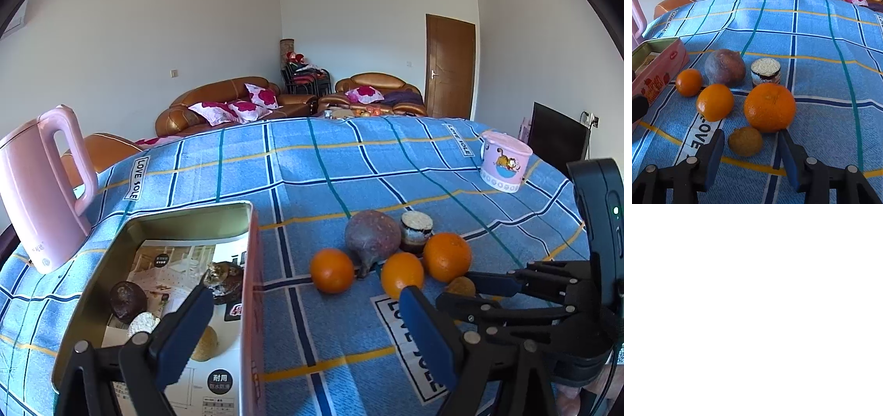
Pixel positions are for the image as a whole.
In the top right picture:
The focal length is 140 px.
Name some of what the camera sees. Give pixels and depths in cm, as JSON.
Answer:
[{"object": "purple fruit", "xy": [725, 67], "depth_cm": 14.4}, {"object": "little jar", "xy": [766, 72], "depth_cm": 14.4}, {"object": "small brown fruit", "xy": [745, 141], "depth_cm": 10.8}, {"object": "pink tin", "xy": [659, 72], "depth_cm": 17.3}, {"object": "blue checked cloth", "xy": [818, 46], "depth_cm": 21.3}]

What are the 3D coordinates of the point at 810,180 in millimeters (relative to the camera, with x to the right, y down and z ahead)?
(28, 41, 64)

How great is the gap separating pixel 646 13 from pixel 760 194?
244.6 centimetres

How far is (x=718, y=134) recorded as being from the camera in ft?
0.344

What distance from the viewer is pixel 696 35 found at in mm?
293

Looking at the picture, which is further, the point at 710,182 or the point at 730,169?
the point at 730,169

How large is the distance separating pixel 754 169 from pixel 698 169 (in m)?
0.056

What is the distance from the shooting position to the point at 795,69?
18.5cm

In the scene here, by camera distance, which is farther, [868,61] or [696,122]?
[868,61]

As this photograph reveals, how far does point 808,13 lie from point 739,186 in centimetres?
33.2

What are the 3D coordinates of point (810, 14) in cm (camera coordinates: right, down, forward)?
(12.0, -19.1, 26.0)

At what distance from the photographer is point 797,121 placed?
136mm

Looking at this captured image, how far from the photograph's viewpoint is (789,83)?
16.9cm

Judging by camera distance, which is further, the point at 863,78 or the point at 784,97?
the point at 863,78

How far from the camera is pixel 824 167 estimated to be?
0.068m

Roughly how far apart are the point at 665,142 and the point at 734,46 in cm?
18.3

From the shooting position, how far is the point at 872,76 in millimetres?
162

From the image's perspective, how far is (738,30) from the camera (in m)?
0.267
